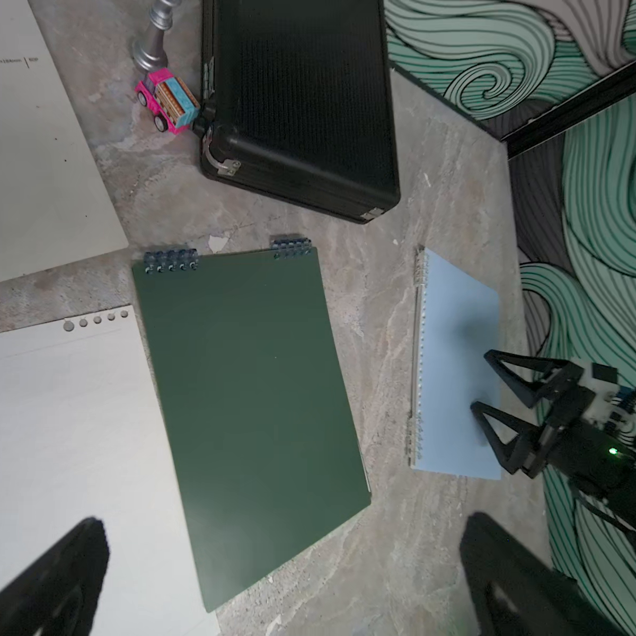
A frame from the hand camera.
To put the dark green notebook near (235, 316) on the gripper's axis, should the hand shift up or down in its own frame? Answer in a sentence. In the end effector's frame, the vertical direction toward the dark green notebook near (235, 316) is down.
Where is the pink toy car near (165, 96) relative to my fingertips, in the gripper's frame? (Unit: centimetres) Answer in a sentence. In the end effector's own frame, reaching the pink toy car near (165, 96) takes a move of 9.7 centimetres to the left, 11.3 centimetres up and 27.7 centimetres forward.
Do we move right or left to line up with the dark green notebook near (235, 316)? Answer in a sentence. To center on the dark green notebook near (235, 316), the arm must translate left.
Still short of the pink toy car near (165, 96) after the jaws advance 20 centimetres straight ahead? yes
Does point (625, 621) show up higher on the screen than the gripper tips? No.
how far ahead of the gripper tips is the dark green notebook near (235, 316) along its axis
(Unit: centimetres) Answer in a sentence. Along the gripper's pointing direction, the dark green notebook near (235, 316) lies ahead of the fingertips by 23.3 centimetres.
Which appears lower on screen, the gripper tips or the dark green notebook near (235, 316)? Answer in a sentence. In the photo, the gripper tips appear lower than the dark green notebook near (235, 316).
